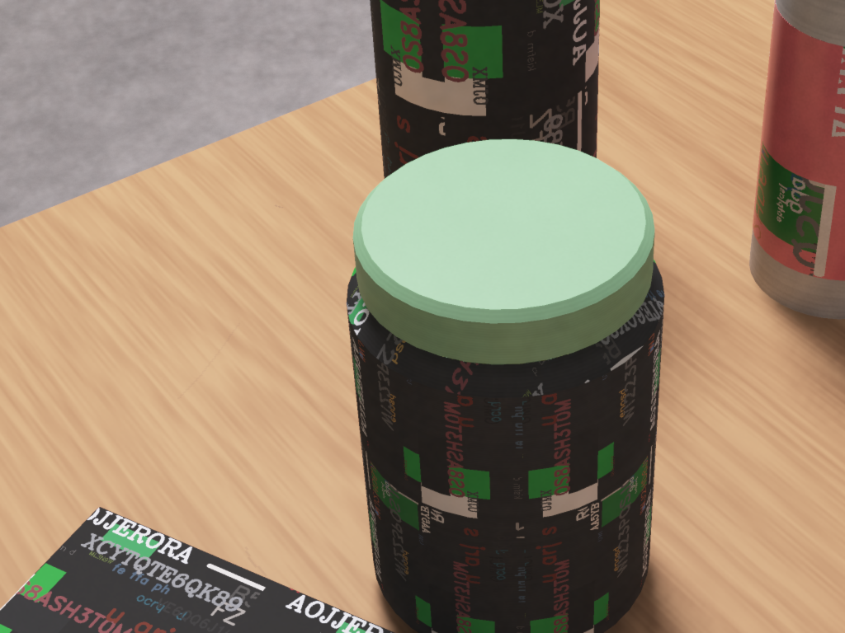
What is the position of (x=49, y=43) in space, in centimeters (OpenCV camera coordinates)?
(-52.2, -38.3, 229.9)

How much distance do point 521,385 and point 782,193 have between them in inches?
6.67

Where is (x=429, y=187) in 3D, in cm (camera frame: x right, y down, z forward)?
(0.2, -2.9, 36.6)

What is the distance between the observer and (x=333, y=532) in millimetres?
440

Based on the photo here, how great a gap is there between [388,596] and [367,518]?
3.7cm

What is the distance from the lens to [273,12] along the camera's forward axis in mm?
2333

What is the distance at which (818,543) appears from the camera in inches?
16.86

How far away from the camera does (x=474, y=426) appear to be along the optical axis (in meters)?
0.348

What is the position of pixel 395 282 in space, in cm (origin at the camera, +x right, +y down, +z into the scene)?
(-0.6, -0.7, 34.1)

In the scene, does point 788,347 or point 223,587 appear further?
point 788,347

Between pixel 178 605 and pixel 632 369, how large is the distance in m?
0.135

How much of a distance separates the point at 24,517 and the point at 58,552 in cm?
2.9

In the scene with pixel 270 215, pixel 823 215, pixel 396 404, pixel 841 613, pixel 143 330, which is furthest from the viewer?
pixel 270 215

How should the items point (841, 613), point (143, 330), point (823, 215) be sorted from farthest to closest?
point (143, 330) → point (823, 215) → point (841, 613)

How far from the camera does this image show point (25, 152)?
2.090m

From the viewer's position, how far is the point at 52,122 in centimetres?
214.2

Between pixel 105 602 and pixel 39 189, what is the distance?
167.6 cm

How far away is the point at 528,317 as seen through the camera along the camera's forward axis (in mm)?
332

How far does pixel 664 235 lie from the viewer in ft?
1.746

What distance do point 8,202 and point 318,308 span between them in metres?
1.575

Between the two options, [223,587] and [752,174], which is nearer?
[223,587]

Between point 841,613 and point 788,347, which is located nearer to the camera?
point 841,613

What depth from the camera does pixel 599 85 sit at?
60.3 cm
